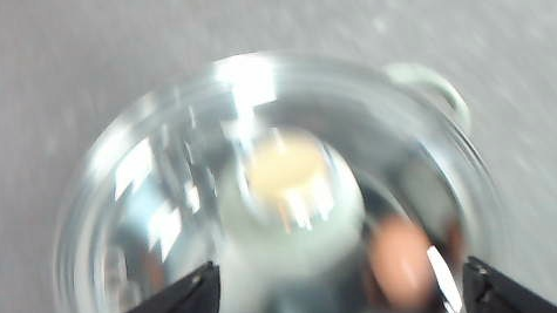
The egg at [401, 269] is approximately 0.038 m in width.
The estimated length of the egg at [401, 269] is 0.063 m.
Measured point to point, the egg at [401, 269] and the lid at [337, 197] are 0.101 m apart.
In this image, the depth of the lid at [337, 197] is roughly 0.261 m.
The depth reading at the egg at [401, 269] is 0.339 m.
